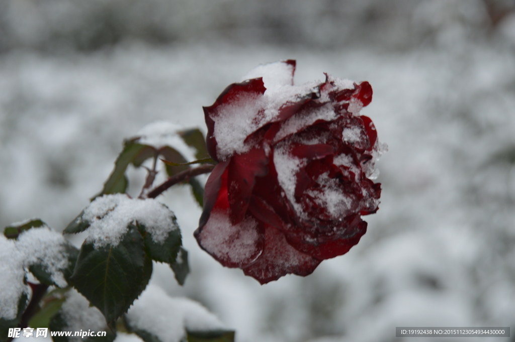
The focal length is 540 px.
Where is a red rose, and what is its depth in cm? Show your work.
Position in the image: (287, 173)
Edges: (259, 280), (312, 83)
Span in the image = √((312 − 259)² + (280 − 83)²) = 204 px
Physical span ≈ 7.6 cm
Distance = focal length × physical span ÷ span in the image = 540 × 7.6 ÷ 204 = 20.1 cm
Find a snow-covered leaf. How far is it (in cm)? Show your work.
Position in the image: (113, 273)
Edges: (91, 303), (140, 234)
Span in the image = √((140 − 91)² + (303 − 234)²) = 85 px
Physical span ≈ 3.4 cm
Distance = focal length × physical span ÷ span in the image = 540 × 3.4 ÷ 85 = 21.6 cm
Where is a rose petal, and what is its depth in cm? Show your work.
Position in the image: (327, 242)
Edges: (265, 247), (366, 231)
Span in the image = √((366 − 265)² + (247 − 231)²) = 102 px
Physical span ≈ 3.9 cm
Distance = focal length × physical span ÷ span in the image = 540 × 3.9 ÷ 102 = 20.6 cm
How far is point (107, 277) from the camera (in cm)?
21.6
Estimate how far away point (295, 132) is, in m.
0.196
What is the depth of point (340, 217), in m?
0.196
